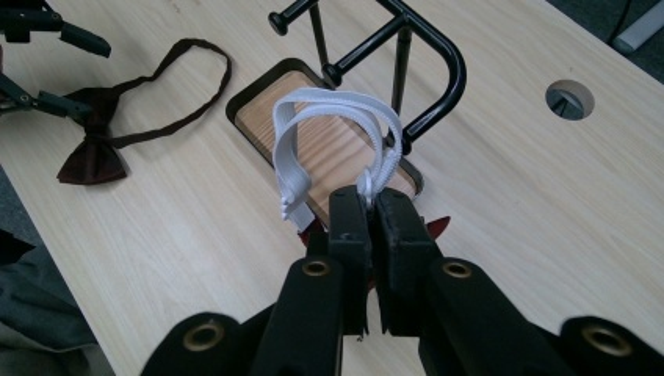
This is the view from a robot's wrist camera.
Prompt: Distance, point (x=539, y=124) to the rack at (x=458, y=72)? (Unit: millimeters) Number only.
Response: 256

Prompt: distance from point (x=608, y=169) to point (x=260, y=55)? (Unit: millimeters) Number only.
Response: 390

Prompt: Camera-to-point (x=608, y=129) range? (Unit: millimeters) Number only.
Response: 351

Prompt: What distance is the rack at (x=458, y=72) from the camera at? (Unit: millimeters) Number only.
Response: 157

